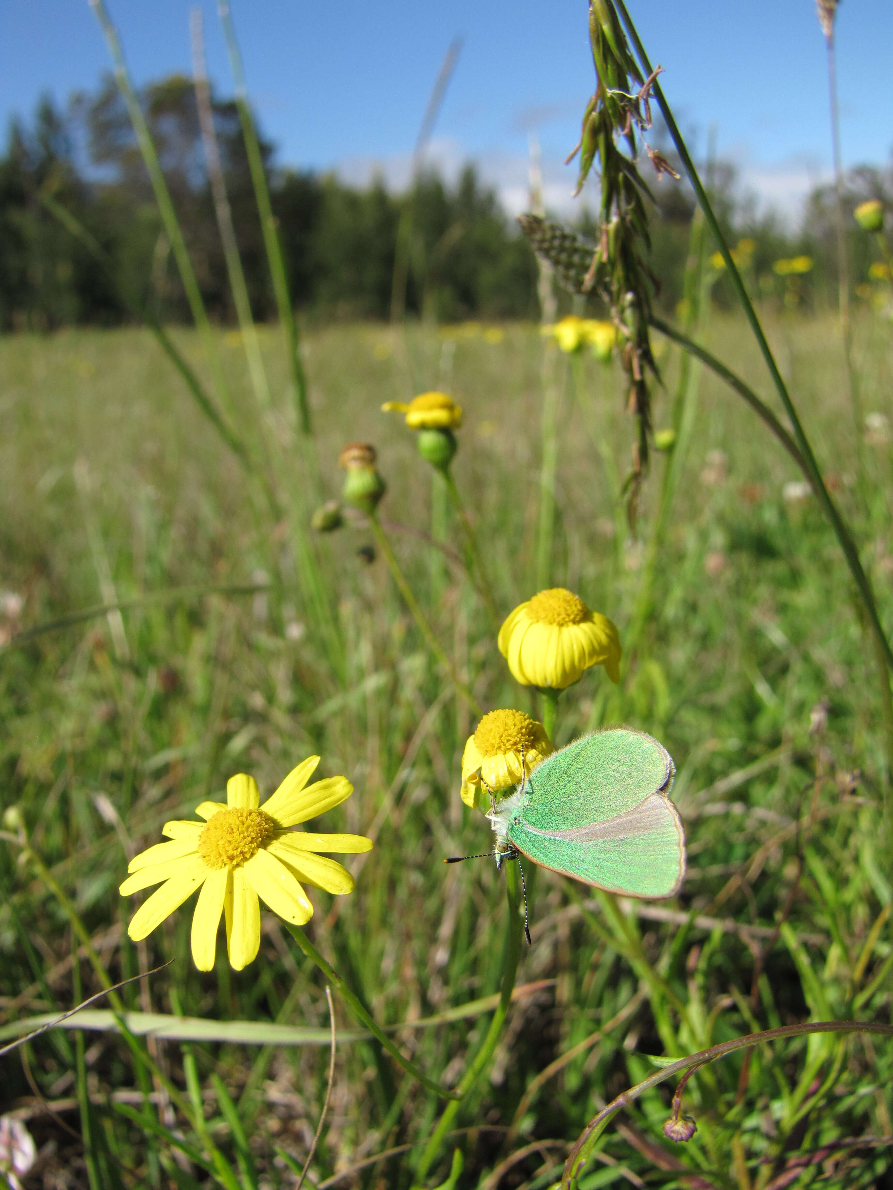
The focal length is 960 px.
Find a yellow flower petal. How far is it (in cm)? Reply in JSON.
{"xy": [325, 843], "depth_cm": 9.4}
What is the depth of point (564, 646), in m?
0.10
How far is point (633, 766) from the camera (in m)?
0.09
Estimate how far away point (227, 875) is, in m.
0.10
